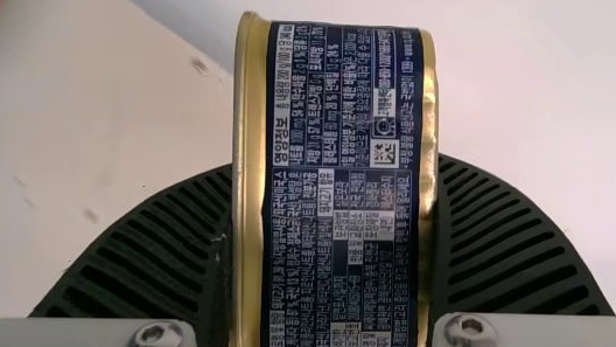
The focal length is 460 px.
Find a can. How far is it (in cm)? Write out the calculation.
Position in the image: (336, 104)
Opposite edges: (234, 196), (436, 198)
Apparent size = sqrt((436 - 234)^2 + (198 - 196)^2) = 202 px
True size ≈ 4.6 cm
Distance = focal length * true size / apparent size = 460 * 4.6 / 202 = 10.5 cm
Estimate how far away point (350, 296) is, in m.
0.105
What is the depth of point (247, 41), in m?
0.104
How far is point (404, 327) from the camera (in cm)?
10.7
